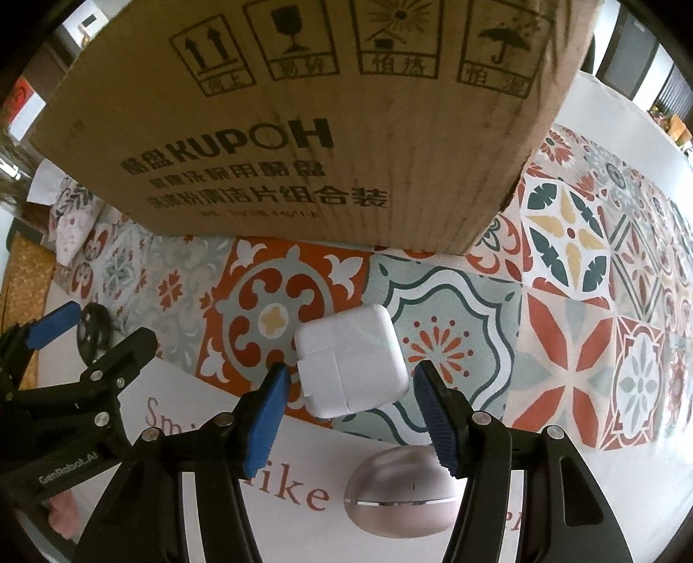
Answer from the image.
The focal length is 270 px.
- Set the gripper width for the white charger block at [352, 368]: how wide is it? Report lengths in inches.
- 1.7 inches
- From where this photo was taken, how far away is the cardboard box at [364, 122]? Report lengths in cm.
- 6.0 centimeters
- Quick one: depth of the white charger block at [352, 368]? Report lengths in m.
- 0.107 meters
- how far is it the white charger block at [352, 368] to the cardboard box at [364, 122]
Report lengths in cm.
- 8.9 centimeters
